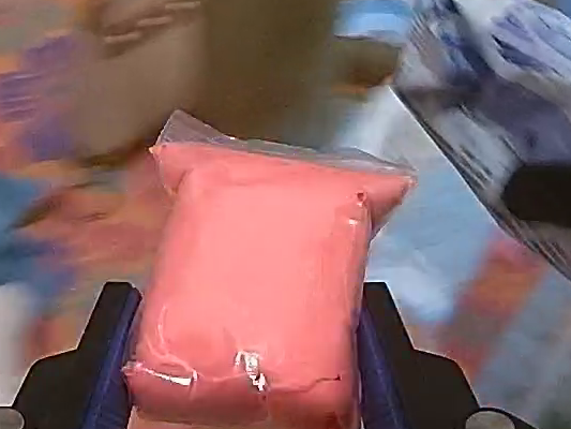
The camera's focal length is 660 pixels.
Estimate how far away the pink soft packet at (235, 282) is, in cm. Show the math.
Actual size ≈ 3.6 cm
Edges: (153, 264), (358, 309)
Apparent size = √((358 - 153)² + (309 - 264)²) = 210 px
Depth = focal length · actual size / apparent size = 660 · 3.6 / 210 = 11.3 cm
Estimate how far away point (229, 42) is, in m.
0.272
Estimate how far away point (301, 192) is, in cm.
12.0
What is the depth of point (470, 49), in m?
0.186
